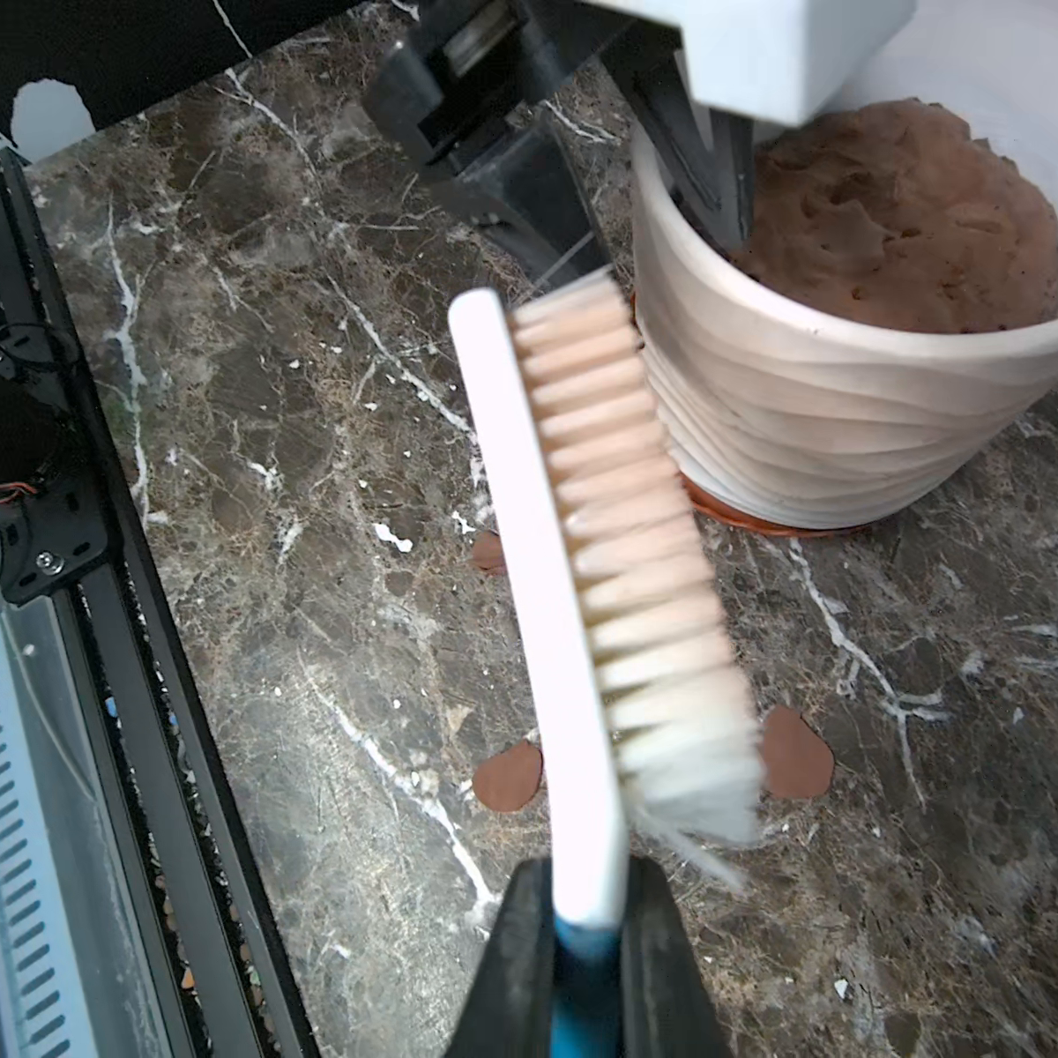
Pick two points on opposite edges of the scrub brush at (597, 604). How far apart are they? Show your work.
Actual span ≈ 3.1 cm
Edge pixels: (517, 619), (713, 584)
Apparent span = sqrt((713 - 517)^2 + (619 - 584)^2) = 199 px
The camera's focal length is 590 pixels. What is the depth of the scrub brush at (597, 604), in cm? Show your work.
Depth = focal length * actual span / apparent span = 590 * 3.1 / 199 = 9.2 cm
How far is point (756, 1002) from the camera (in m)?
0.281
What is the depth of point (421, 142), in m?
0.161
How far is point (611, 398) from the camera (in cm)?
10.0
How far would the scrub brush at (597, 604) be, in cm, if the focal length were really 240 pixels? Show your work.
Depth = focal length * actual span / apparent span = 240 * 3.1 / 199 = 3.7 cm
